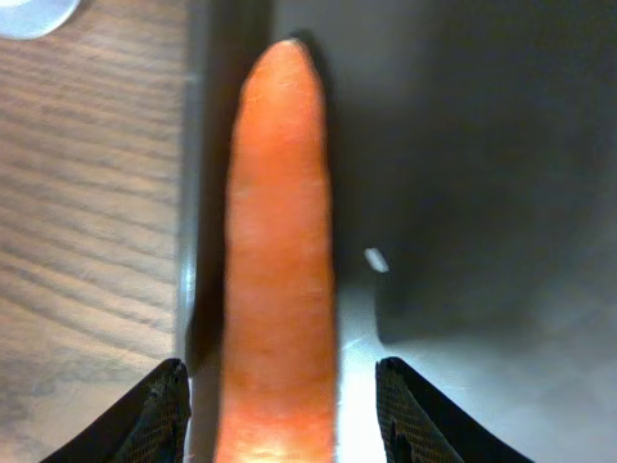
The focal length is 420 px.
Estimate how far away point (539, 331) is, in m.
0.099
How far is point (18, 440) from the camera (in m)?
0.138
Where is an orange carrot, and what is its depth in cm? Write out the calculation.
Location: (278, 232)
Endpoints: (225, 250), (332, 253)
Span in the image = sqrt((332 - 225)^2 + (253 - 250)^2) = 107 px
Physical span: about 2.4 cm
Distance from the camera = focal length * physical span / span in the image = 420 * 2.4 / 107 = 9.4 cm
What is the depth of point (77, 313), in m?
0.122
